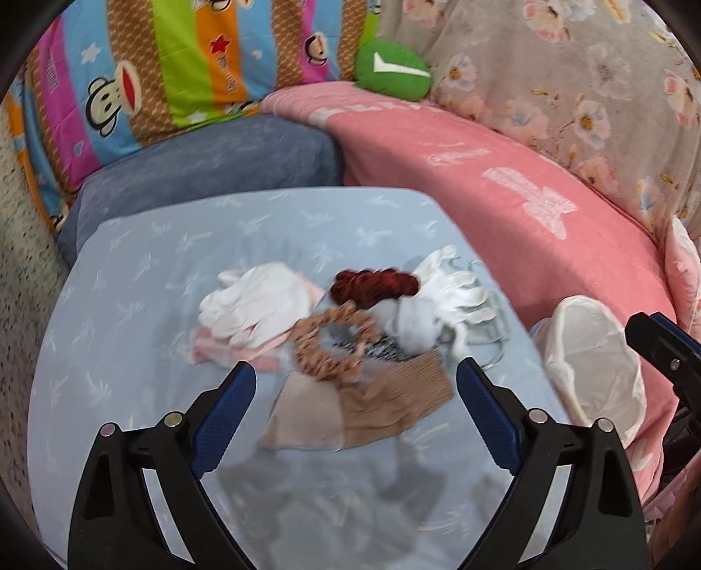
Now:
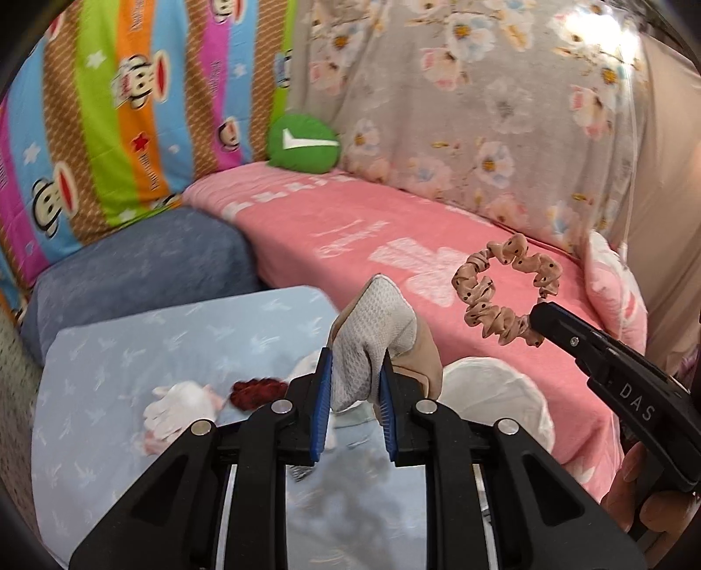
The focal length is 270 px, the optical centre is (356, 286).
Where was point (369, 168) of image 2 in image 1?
[463, 103]
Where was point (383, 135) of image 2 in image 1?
[480, 72]
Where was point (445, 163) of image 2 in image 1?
[543, 111]
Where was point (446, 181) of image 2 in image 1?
[542, 130]
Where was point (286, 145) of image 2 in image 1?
[376, 68]
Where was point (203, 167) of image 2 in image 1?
[287, 77]
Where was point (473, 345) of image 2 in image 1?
[585, 285]
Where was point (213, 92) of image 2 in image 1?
[303, 5]
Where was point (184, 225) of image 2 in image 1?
[264, 127]
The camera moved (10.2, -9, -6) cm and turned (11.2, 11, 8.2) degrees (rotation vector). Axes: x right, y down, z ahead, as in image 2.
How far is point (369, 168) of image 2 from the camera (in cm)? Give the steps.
Match in image 1: (463, 103)
Lens distortion: too large to triangulate
Depth ≈ 115.6 cm
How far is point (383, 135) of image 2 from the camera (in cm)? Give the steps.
Match in image 1: (480, 72)
Lens distortion: too large to triangulate
Depth ≈ 101.6 cm
